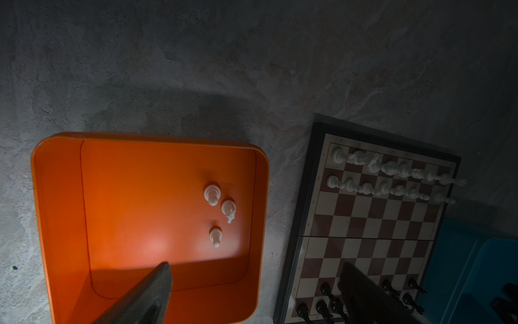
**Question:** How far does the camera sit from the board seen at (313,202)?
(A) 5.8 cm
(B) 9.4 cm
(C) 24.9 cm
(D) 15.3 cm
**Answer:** (C) 24.9 cm

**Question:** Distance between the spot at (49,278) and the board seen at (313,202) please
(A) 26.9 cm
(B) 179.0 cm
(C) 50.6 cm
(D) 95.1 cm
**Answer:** (A) 26.9 cm

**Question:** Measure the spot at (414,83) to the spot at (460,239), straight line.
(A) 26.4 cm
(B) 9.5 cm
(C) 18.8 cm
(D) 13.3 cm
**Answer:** (A) 26.4 cm

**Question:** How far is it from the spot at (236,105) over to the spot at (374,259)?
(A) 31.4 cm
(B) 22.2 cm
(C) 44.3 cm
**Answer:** (A) 31.4 cm

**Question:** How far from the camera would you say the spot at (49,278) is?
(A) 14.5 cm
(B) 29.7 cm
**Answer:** (A) 14.5 cm

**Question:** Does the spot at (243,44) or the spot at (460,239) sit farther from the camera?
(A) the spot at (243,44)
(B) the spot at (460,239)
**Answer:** (B) the spot at (460,239)

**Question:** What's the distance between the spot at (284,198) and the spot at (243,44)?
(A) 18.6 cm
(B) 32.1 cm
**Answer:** (A) 18.6 cm

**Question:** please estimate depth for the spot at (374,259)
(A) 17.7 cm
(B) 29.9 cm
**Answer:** (B) 29.9 cm

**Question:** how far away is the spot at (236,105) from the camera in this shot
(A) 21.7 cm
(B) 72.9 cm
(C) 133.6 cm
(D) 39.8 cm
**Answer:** (A) 21.7 cm

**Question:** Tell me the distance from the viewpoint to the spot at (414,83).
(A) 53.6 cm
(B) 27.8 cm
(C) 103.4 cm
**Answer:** (B) 27.8 cm

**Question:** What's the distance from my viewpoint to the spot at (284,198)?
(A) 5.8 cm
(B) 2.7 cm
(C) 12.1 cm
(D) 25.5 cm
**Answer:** (D) 25.5 cm

